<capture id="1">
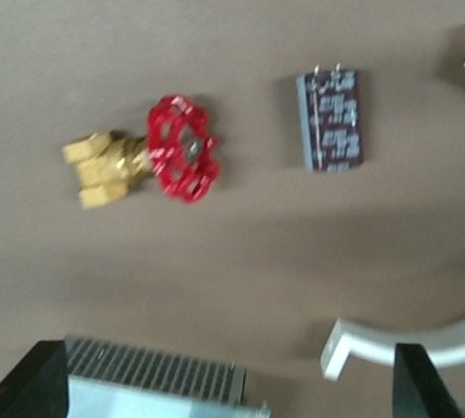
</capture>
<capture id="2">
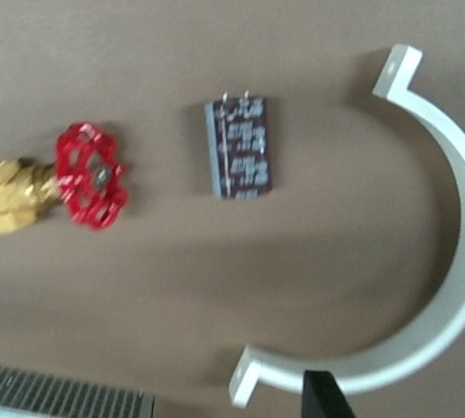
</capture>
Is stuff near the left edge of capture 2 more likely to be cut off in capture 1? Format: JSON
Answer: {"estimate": "no"}
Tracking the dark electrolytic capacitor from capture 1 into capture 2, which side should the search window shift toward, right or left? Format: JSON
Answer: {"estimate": "left"}
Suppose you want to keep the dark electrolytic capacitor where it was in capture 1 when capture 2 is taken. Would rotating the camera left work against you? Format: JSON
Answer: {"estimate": "no"}
